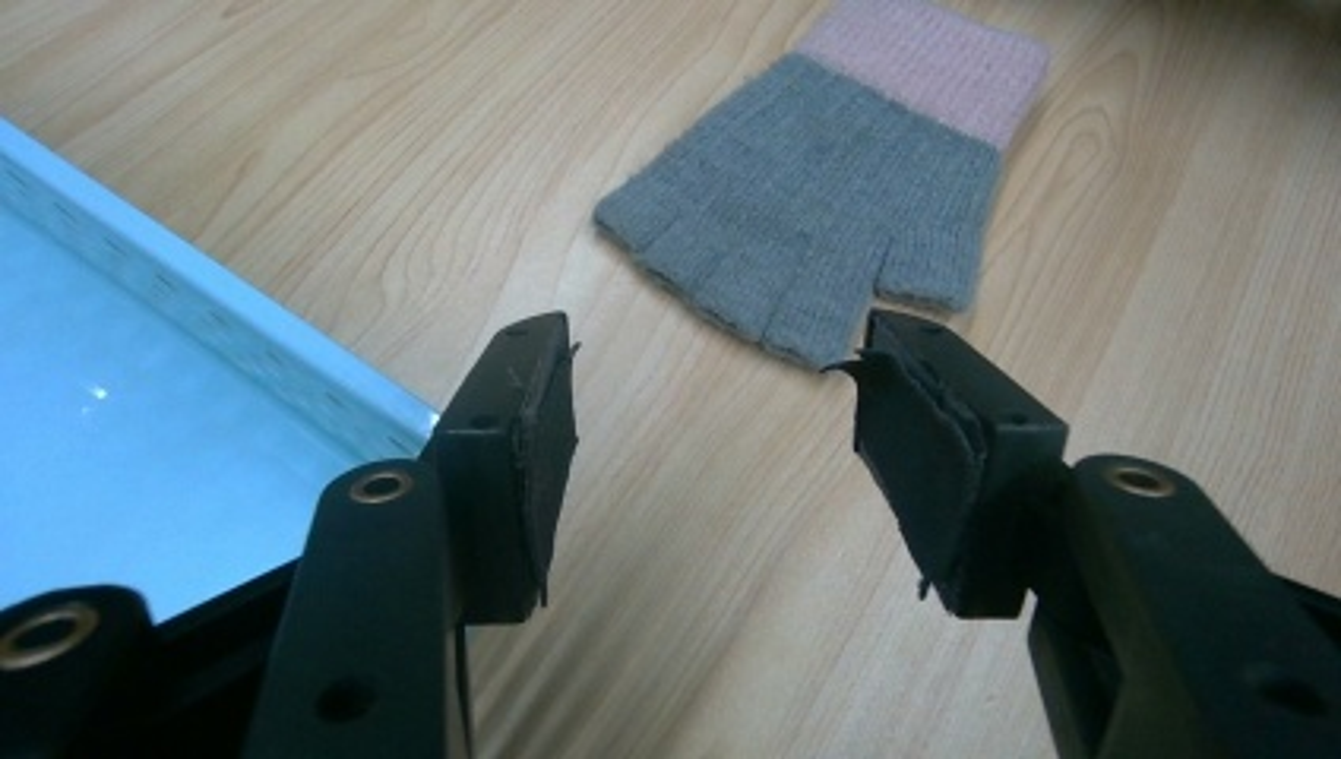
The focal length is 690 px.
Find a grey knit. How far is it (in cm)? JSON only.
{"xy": [811, 200], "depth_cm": 22.5}
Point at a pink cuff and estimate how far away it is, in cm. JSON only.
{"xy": [963, 71], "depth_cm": 24.4}
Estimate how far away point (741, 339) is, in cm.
21.3
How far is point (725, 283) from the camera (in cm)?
21.3
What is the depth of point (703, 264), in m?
0.216
